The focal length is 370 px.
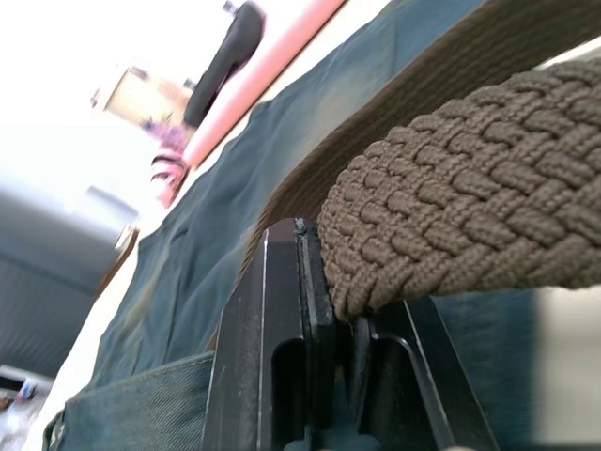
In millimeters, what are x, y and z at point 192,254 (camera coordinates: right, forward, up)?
(-92, 317, -29)

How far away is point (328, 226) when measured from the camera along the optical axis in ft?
0.228

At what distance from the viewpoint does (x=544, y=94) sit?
55 millimetres

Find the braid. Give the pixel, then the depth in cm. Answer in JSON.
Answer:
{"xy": [451, 216], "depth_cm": 5.4}

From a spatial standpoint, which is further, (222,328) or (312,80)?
(312,80)

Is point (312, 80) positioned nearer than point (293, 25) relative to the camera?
Yes

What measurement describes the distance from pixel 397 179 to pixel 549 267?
25 mm

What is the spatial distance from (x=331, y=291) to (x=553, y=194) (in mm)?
36

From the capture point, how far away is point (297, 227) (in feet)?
0.250

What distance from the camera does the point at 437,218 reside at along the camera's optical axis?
0.181 ft

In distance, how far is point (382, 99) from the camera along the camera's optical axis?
0.419ft

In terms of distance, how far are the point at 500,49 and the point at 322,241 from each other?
0.319 feet

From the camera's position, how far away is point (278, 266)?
6.6 cm

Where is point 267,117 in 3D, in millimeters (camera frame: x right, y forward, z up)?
(-32, 364, 101)

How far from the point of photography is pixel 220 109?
539 mm

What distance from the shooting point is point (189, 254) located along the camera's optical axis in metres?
0.323

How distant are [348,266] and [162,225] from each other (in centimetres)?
57.2

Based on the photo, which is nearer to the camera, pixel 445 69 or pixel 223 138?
pixel 445 69
